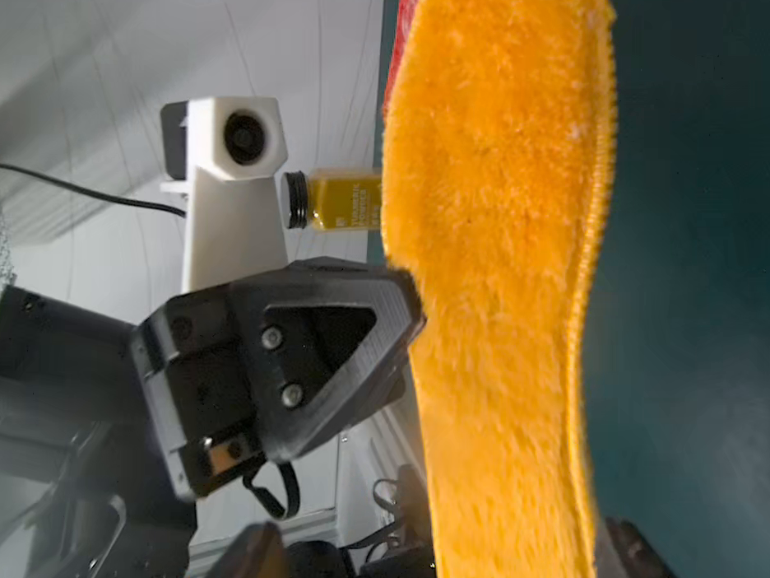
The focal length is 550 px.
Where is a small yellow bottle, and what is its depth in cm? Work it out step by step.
Location: (333, 199)
Edge pixels: (332, 170), (332, 230)
Span in pixels = 230 - 170 = 60 px
Actual span ≈ 4.3 cm
Distance = focal length * actual span / span in pixels = 550 * 4.3 / 60 = 39.4 cm
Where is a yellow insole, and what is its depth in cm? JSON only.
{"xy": [503, 100], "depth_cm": 15.5}
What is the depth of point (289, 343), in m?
0.186
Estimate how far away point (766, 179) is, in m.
0.192
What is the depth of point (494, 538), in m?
0.159
